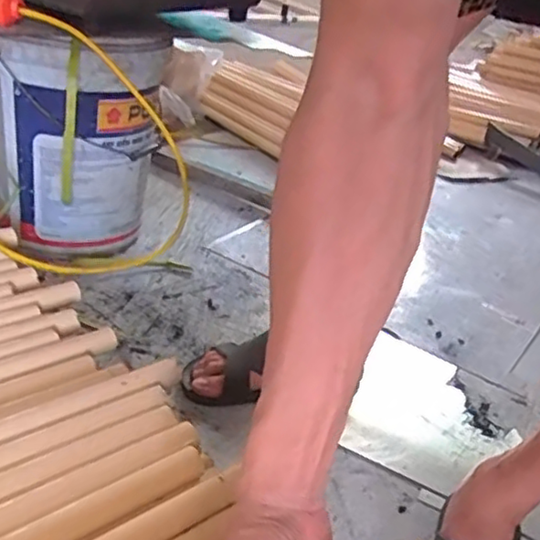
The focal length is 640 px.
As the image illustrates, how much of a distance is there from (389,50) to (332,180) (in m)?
0.068

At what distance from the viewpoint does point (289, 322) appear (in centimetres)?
36.0

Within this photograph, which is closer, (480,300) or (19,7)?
(19,7)

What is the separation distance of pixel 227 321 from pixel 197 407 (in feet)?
0.680

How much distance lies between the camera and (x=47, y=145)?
909mm

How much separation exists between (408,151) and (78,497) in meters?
0.348

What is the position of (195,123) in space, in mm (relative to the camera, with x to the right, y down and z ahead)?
(-196, -373, 1710)

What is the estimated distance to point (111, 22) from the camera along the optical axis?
80.2 centimetres

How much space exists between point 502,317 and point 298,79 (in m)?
1.169

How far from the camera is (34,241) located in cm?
98.0

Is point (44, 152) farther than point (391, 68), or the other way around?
point (44, 152)

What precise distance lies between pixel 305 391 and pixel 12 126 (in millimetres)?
718

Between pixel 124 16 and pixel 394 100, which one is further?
pixel 124 16

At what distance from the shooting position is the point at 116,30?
2.684 ft

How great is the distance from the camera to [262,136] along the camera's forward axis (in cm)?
189.2

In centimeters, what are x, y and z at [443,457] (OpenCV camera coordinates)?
(20.7, 22.6, 77.0)

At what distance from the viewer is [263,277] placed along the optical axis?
43.30 inches

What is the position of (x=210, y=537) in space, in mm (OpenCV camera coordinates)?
(-46, 209, 480)

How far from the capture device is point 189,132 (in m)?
1.701

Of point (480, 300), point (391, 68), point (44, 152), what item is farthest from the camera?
point (480, 300)

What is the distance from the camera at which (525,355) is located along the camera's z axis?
39.14 inches

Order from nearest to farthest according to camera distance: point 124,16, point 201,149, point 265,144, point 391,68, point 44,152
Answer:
point 391,68, point 124,16, point 44,152, point 201,149, point 265,144

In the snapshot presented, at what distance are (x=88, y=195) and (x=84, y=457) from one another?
1.747 ft
